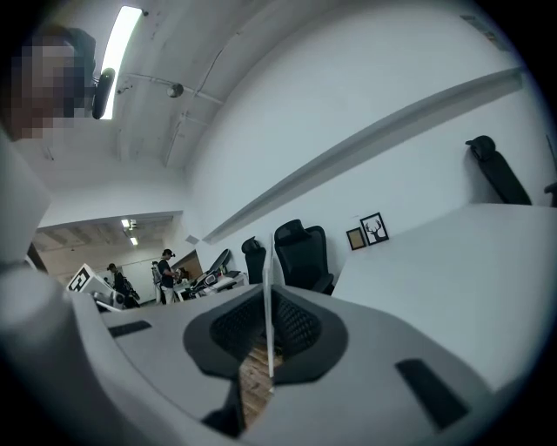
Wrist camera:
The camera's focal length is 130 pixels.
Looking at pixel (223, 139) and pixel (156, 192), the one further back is pixel (156, 192).
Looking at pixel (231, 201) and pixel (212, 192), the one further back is pixel (212, 192).
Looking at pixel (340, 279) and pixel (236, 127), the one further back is pixel (236, 127).
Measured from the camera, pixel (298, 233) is 3.3 feet away.
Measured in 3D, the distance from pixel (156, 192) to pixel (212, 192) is 4.1 feet.
